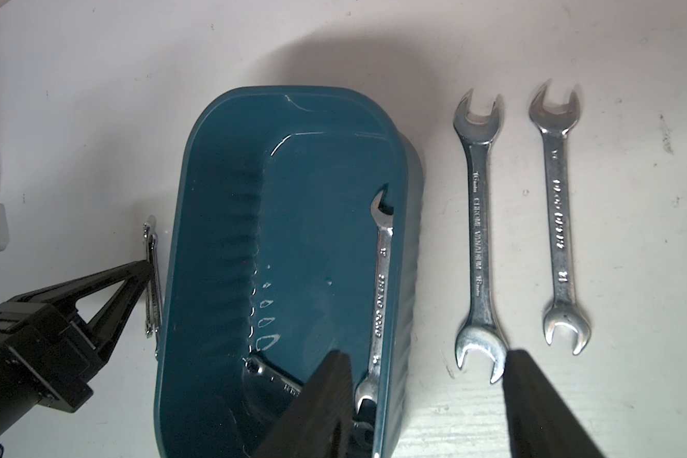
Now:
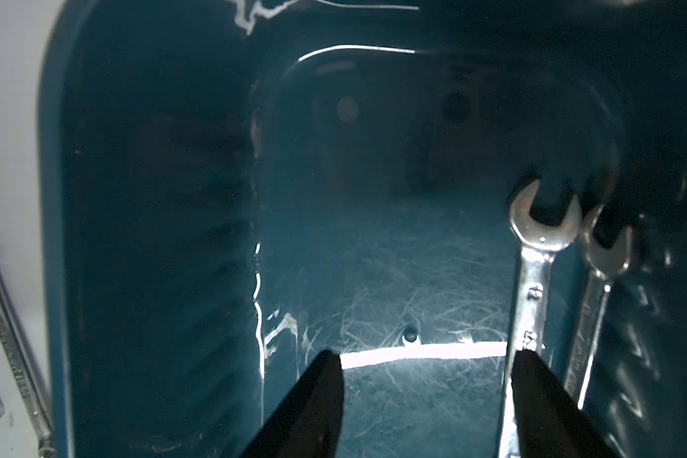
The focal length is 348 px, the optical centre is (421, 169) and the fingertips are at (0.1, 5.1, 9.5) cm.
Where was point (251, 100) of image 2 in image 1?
[262, 159]
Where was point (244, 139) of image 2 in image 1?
[259, 175]
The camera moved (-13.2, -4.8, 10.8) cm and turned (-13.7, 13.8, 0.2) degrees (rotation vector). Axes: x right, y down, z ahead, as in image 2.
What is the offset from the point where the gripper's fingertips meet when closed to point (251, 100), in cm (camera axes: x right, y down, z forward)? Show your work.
Match in image 1: (262, 159)
Lens distortion: small
With the camera's turn undone = (262, 159) rotated by (13.7, -13.8, -0.2) degrees = (135, 65)
Shift in x = 135 − 251 = -116 px
Pixels from centre = 135 − 421 = -286 px
Depth = (focal length × move right − pixels from centre × move ahead) ÷ shift = (348 × (-13.2) − (-286) × 10.8) ÷ (-116) = (-4593.6 − (-3088.8)) ÷ (-116) = -1504.8 ÷ (-116) = 13.0 cm
Right of the camera ≈ -6.3 cm
Down from the camera ≈ -2.4 cm
From the fingertips = (right, down, depth) − fingertips = (-6.3, -2.4, 13.0) − (0.1, 5.1, 9.5) = (-6.4, -7.5, 3.5) cm
Between the fingers? no
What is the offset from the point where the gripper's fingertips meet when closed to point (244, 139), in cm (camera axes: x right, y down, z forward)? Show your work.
Match in image 1: (259, 175)
Lens distortion: small
With the camera's turn undone = (259, 175) rotated by (13.7, -13.8, -0.2) degrees = (135, 85)
Shift in x = 135 − 244 = -109 px
Pixels from centre = 135 − 421 = -286 px
Depth = (focal length × move right − pixels from centre × move ahead) ÷ shift = (348 × (-13.2) − (-286) × 10.8) ÷ (-109) = (-4593.6 − (-3088.8)) ÷ (-109) = -1504.8 ÷ (-109) = 13.8 cm
Right of the camera = (x − centre x) × depth ÷ focal length = (244 − 421) × 13.8 ÷ 348 = -7.0 cm
Down from the camera = (y − centre y) × depth ÷ focal length = (139 − 169) × 13.8 ÷ 348 = -1.2 cm
From the fingertips = (right, down, depth) − fingertips = (-7.0, -1.2, 13.8) − (0.1, 5.1, 9.5) = (-7.1, -6.3, 4.3) cm
Between the fingers? no
